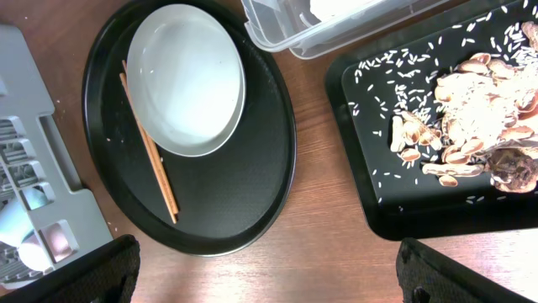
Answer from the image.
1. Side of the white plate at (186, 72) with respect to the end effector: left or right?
left
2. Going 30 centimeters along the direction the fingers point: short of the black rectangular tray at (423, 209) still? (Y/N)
N
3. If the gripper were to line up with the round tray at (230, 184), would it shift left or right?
left
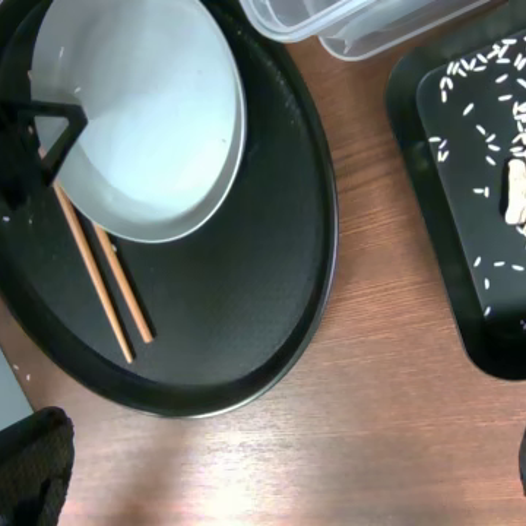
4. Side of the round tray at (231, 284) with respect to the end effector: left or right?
left
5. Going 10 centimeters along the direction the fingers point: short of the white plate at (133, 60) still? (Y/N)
Y
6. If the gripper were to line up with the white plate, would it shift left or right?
left
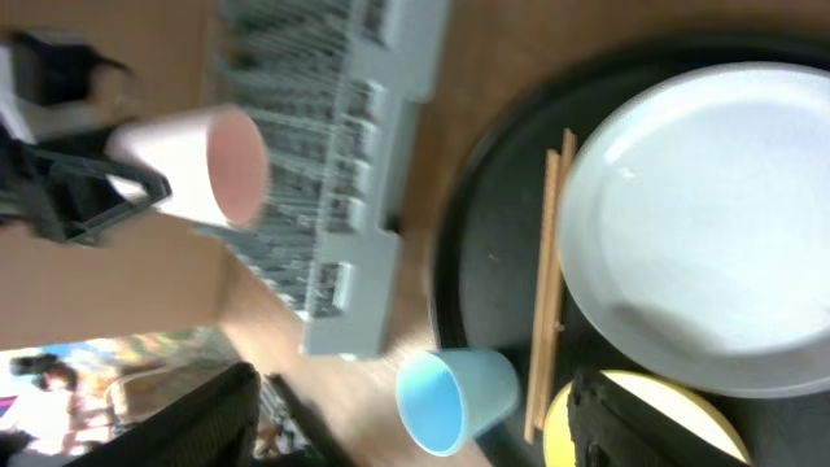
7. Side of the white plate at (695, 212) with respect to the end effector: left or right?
right
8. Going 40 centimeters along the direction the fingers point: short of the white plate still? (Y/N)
N
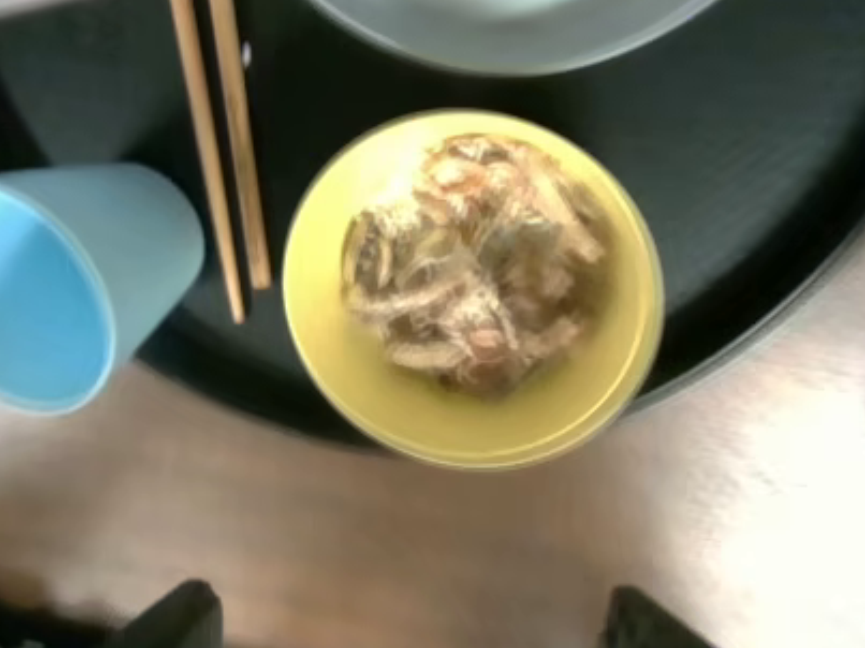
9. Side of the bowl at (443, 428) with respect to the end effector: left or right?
right
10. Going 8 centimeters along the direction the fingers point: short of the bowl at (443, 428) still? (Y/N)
Y
